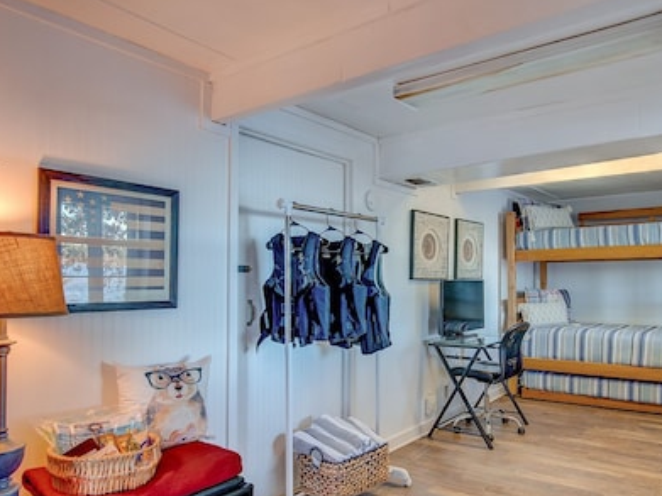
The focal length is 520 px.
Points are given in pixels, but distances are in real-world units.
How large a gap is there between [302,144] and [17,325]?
5.80 ft

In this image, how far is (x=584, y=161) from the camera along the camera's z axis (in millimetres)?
2958

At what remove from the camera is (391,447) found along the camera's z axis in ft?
12.2

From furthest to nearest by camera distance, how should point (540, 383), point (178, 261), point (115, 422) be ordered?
point (540, 383) → point (178, 261) → point (115, 422)

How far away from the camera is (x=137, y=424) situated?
2.00 metres

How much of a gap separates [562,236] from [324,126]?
310 cm

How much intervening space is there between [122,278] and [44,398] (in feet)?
1.72

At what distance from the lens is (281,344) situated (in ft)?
9.89

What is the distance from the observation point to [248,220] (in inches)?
116

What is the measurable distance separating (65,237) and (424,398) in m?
2.92

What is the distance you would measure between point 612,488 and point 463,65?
253cm

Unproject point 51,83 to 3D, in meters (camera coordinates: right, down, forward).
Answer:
(-1.04, -0.62, 2.17)

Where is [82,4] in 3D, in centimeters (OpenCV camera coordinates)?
(-90, -89, 210)

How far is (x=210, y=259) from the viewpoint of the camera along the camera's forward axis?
2.63 m

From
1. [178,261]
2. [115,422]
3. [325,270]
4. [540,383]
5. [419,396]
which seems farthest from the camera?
[540,383]

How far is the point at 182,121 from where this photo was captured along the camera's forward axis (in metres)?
2.56

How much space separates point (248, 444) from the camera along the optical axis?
9.34 ft

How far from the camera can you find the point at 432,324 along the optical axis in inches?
166

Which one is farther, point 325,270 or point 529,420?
point 529,420

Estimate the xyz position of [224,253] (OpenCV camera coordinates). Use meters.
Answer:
(-0.52, 0.03, 2.69)

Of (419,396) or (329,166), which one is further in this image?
(419,396)

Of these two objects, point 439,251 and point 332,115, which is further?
point 439,251

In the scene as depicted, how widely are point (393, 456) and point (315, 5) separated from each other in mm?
2897
